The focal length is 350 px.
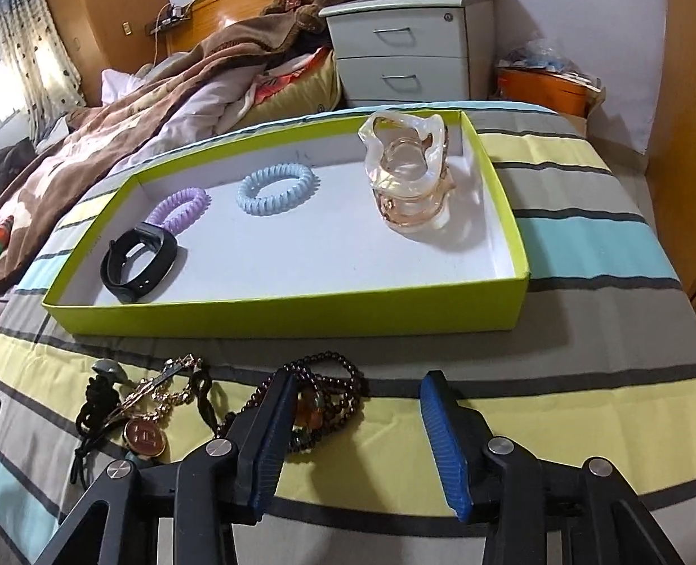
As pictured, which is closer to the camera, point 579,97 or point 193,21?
point 579,97

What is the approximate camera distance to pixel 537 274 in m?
0.146

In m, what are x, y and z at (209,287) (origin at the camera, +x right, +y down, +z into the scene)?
(-0.077, 0.003, 0.181)

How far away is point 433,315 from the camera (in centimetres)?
12.5

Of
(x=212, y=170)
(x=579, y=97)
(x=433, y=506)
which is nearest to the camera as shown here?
(x=433, y=506)

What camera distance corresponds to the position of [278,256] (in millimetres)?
186

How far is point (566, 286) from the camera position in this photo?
138 mm

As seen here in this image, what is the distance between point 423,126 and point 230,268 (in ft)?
0.451

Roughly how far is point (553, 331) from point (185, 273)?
0.650 feet

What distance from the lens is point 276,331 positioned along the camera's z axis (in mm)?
144

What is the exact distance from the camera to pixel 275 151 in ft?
0.788

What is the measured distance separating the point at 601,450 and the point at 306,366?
12.3 centimetres

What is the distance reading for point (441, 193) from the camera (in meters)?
0.165

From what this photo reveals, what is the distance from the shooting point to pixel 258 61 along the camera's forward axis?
0.826 meters

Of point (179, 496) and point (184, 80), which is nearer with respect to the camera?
point (179, 496)

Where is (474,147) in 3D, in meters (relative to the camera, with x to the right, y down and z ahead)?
(0.072, -0.078, 0.178)

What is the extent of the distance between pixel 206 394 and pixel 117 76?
7.148 feet

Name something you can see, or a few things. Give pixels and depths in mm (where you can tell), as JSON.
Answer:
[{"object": "blue coil hair tie", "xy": [275, 187]}, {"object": "black wristband", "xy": [137, 263]}, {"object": "green-edged white tray", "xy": [303, 319], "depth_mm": 134}, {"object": "purple coil hair tie", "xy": [179, 203]}, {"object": "dark bead bracelet", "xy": [325, 395]}]
